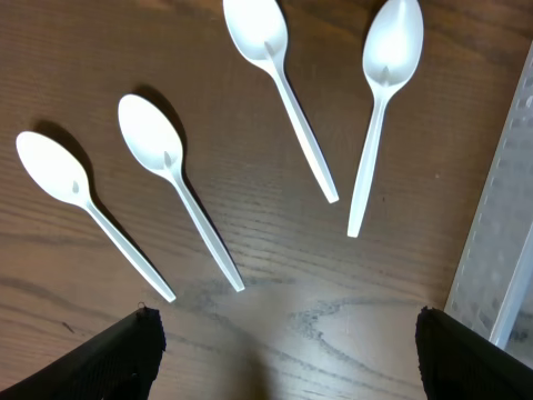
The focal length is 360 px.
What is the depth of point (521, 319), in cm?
28.0
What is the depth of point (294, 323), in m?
0.294
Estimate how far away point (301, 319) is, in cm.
29.3
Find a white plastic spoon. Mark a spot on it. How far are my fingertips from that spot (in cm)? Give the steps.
Where the fingertips would meet: pixel (281, 328), depth ≈ 9.5 cm
White plastic spoon: pixel (53, 167), depth ≈ 27.0 cm
Forward = object depth - fingertip depth = 27.0 - 9.5 = 17.5 cm
Right of the fingertips ≈ -17.3 cm
Down from the fingertips ≈ -5.9 cm
Distance = √(forward² + right² + down²) = √(17.5² + (-17.3)² + (-5.9)²) = 25.3 cm
